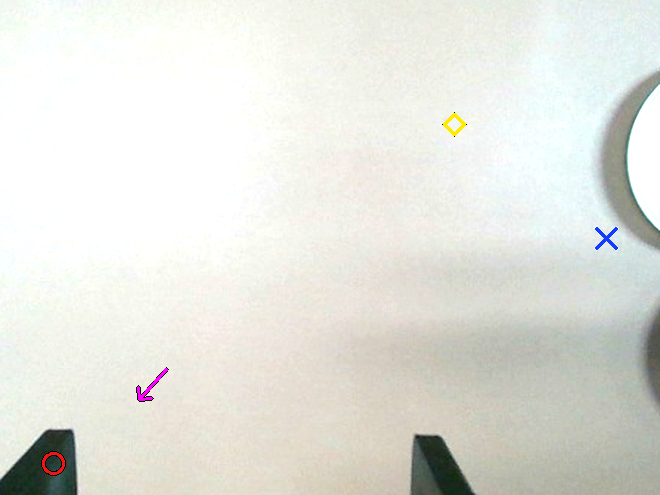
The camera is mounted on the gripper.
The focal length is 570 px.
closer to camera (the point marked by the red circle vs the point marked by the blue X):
the point marked by the red circle
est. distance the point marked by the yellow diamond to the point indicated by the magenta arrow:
44.0 centimetres
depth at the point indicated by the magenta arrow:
59.9 centimetres
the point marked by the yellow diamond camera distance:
60.2 centimetres
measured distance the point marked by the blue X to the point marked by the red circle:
60.4 centimetres
